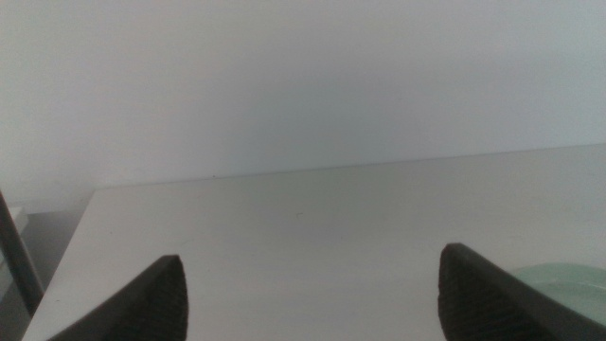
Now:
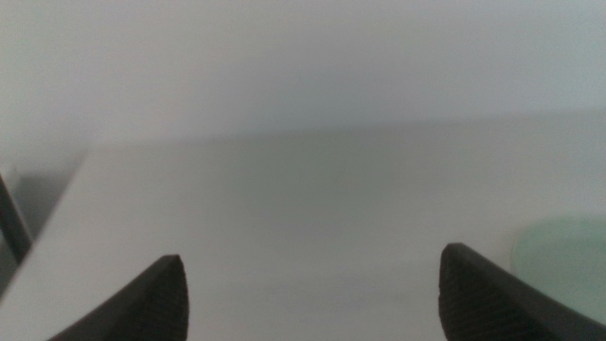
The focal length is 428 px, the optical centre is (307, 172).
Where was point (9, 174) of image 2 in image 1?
[19, 217]
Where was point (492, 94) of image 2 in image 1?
[479, 134]
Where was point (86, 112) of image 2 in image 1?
[93, 157]
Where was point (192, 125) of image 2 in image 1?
[194, 167]
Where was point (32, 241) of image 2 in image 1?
[43, 288]
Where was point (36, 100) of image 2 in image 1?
[45, 147]
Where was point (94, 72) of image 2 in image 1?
[101, 120]
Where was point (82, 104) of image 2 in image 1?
[90, 150]
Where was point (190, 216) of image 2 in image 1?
[193, 261]
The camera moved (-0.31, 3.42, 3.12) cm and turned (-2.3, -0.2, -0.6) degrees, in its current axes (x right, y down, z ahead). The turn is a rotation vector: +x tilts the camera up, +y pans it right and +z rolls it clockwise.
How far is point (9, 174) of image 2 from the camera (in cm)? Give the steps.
In image 1: (19, 217)
Lens distortion: small
Corrected for the turn = (19, 217) rotated by (2.3, 0.2, 0.6) degrees = (22, 197)
Disparity in y = 197 - 174 = 23 px
Pixels from centre = 197 - 172 = 25 px
Depth = (focal length * move down - pixels from centre * move ahead) / disparity = (428 * 3.42 - 25 * 3.12) / 23 = (1463.76 - 78) / 23 = 1385.76 / 23 = 60.3 cm
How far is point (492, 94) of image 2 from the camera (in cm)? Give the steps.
In image 1: (479, 134)
Lens distortion: small
Corrected for the turn = (479, 134) rotated by (2.3, 0.2, 0.6) degrees = (482, 118)
Disparity in y = 118 - 94 = 24 px
Pixels from centre = 118 - 172 = -54 px
Depth = (focal length * move down - pixels from centre * move ahead) / disparity = (428 * 3.42 - (-54) * 3.12) / 24 = (1463.76 - (-168.48)) / 24 = 1632.24 / 24 = 68.0 cm
